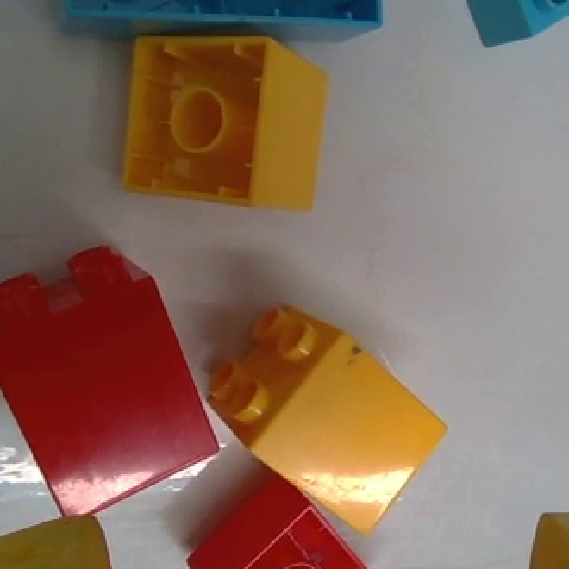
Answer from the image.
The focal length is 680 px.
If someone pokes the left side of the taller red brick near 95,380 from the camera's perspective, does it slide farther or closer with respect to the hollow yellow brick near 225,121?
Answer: closer
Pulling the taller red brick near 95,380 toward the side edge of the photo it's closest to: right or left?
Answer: left
